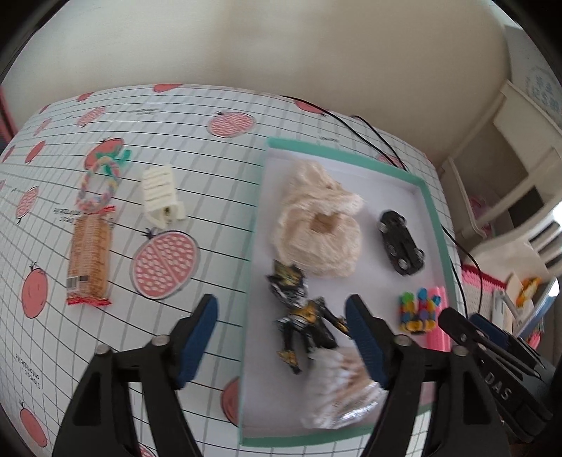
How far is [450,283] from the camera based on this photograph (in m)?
0.194

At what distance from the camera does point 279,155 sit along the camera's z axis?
0.798ft

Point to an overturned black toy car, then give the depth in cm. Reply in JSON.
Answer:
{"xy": [400, 242], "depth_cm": 20.1}

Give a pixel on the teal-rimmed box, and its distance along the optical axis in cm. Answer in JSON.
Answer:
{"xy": [432, 212], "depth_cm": 23.8}

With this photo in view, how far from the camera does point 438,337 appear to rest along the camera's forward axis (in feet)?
0.552

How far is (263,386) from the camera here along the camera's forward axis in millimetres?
147

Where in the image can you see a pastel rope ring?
(96, 182)

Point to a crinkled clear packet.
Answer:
(344,390)

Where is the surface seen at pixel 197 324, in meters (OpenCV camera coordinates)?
(-0.034, 0.034, 0.079)

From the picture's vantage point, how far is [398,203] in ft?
0.847

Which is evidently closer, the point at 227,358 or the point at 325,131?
the point at 227,358

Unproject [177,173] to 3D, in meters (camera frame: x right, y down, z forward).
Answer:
(-0.118, -0.078, 0.220)

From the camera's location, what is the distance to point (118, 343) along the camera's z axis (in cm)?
13.5

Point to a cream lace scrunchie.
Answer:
(319,225)

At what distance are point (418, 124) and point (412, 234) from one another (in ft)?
1.014

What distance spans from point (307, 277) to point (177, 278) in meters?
0.117

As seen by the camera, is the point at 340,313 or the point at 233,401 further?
the point at 340,313

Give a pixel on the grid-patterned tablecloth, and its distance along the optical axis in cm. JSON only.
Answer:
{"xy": [211, 168], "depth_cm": 23.1}

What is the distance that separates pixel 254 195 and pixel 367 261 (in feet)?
0.452

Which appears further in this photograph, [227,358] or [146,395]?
[227,358]

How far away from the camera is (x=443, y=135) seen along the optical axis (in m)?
0.348

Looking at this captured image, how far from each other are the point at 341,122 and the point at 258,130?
154 millimetres

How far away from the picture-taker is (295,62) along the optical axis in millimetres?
314
